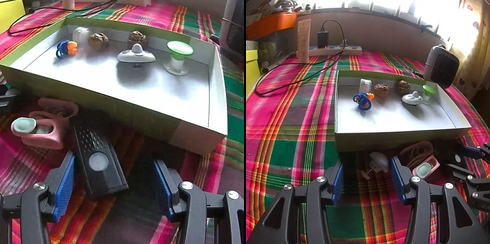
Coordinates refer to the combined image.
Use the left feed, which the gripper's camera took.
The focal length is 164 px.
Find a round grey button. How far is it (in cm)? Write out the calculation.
Location: (99, 161)
Edges: (88, 161), (108, 161)
Apparent span = 108 - 88 = 20 px
Real span: about 1.3 cm
Distance from the camera = focal length * real span / apparent span = 164 * 1.3 / 20 = 10.7 cm
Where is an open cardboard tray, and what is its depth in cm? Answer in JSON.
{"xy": [217, 94], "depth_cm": 13.4}
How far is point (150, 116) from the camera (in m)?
0.113
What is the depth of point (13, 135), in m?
0.142
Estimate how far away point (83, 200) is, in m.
0.106
